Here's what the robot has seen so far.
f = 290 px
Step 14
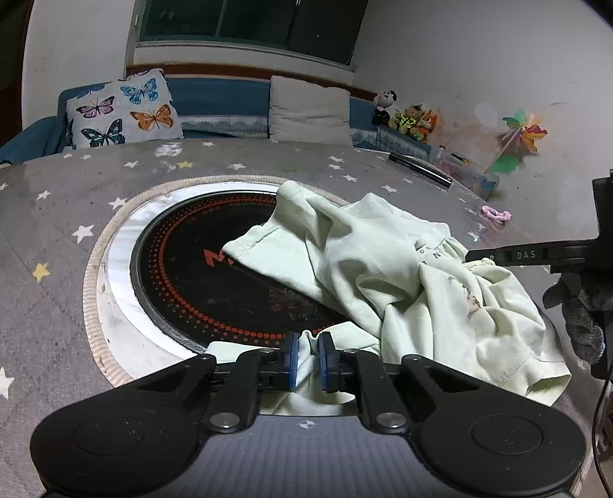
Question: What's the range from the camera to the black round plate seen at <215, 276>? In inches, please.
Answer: 8.4 inches

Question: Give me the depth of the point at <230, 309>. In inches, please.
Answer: 7.6 inches

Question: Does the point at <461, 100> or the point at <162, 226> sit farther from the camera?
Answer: The point at <461, 100>

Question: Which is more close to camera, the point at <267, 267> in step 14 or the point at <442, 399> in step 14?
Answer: The point at <442, 399> in step 14

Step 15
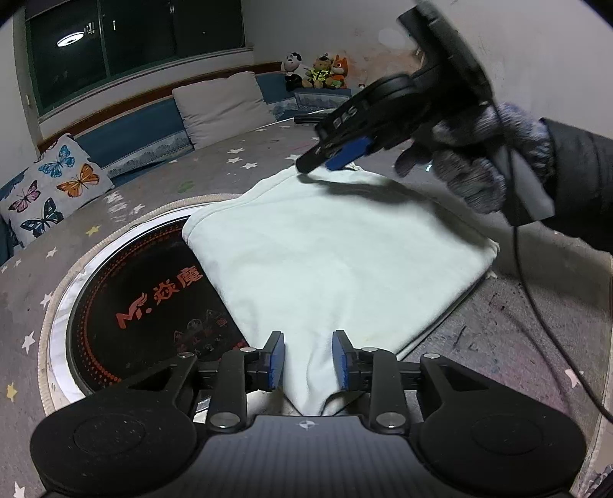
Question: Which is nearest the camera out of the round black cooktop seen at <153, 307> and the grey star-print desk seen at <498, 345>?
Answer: The grey star-print desk

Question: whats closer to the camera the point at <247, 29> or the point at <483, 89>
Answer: The point at <483, 89>

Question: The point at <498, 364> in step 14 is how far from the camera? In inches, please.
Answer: 5.3 inches

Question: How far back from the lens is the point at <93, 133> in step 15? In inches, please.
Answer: 45.8 inches

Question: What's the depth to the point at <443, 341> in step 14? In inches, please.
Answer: 5.6 inches

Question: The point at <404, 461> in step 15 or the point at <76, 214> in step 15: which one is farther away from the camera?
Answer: The point at <76, 214> in step 15

